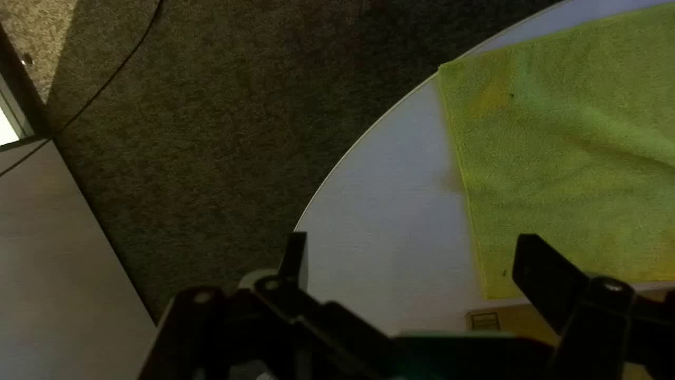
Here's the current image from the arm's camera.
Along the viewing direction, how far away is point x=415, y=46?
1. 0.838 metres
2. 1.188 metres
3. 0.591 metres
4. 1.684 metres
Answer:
2.
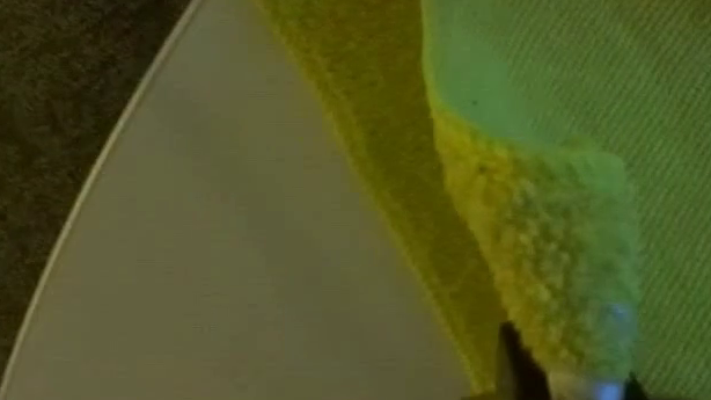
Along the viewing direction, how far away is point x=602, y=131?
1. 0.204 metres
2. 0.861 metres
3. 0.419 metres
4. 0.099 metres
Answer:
1.
